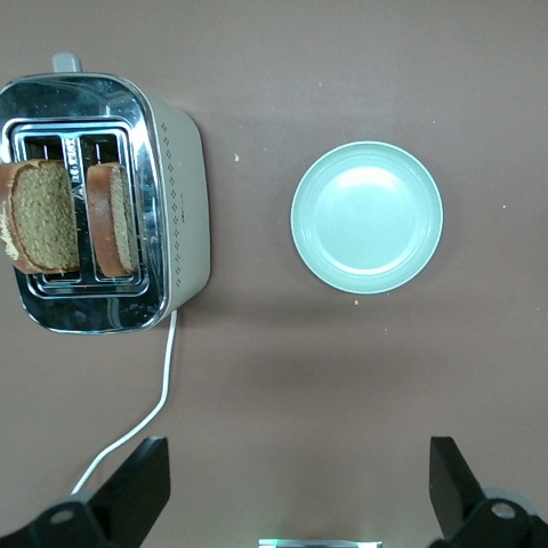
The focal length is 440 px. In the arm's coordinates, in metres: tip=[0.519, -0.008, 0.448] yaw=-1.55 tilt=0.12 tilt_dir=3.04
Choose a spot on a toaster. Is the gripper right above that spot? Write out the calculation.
Toaster: pixel (80, 119)
Spot straight below the gripper: (326, 255)
Gap right in the picture: about -0.219 m
Gap up in the picture: about 0.158 m
Picture right, in the arm's axes = (cos(yaw), sin(yaw)) = (cos(-1.55), sin(-1.55)) = (0.021, -1.000)
Picture up, in the arm's axes = (-sin(yaw), cos(yaw)) = (1.000, 0.021)
Move = gap right * picture right + gap up * picture up = -0.219 * (0.021, -1.000) + 0.158 * (1.000, 0.021) = (0.153, 0.222) m
Goal = tip + move = (0.519, -0.008) + (0.153, 0.222) = (0.672, 0.214) m
Distance to move = sqrt(0.153^2 + 0.222^2) = 0.270 m
Lined up (within 0.02 m)? 0.270 >= 0.02, so no
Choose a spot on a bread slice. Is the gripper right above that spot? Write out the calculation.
Bread slice: pixel (32, 191)
Spot straight below the gripper: (326, 255)
Gap right in the picture: about -0.259 m
Gap up in the picture: about 0.094 m
Picture right, in the arm's axes = (cos(yaw), sin(yaw)) = (cos(-1.55), sin(-1.55)) = (0.021, -1.000)
Picture up, in the arm's axes = (-sin(yaw), cos(yaw)) = (1.000, 0.021)
Move = gap right * picture right + gap up * picture up = -0.259 * (0.021, -1.000) + 0.094 * (1.000, 0.021) = (0.089, 0.261) m
Goal = tip + move = (0.519, -0.008) + (0.089, 0.261) = (0.608, 0.253) m
Distance to move = sqrt(0.089^2 + 0.261^2) = 0.276 m
Lined up (within 0.02 m)? 0.276 >= 0.02, so no
